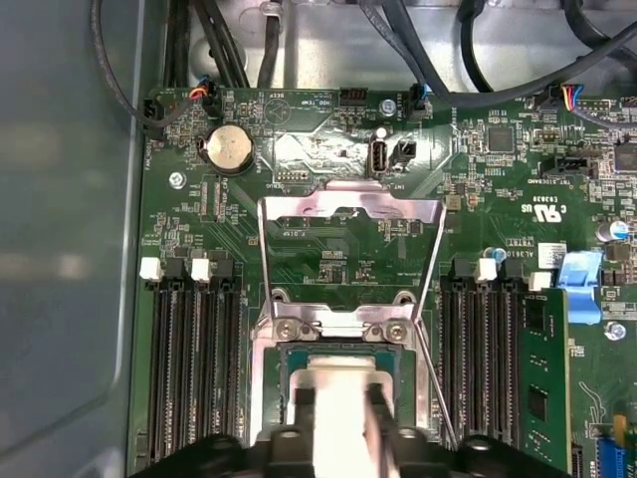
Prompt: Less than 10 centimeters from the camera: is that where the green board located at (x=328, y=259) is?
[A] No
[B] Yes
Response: [A] No

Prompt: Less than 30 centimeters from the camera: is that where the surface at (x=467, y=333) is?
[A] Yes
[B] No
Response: [A] Yes

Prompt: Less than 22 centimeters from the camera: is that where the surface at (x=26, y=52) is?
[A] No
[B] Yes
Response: [B] Yes

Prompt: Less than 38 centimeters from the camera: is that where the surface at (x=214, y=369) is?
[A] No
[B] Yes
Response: [B] Yes

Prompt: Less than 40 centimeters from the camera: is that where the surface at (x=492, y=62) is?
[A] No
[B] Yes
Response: [B] Yes

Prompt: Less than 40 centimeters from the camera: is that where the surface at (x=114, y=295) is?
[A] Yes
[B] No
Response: [A] Yes

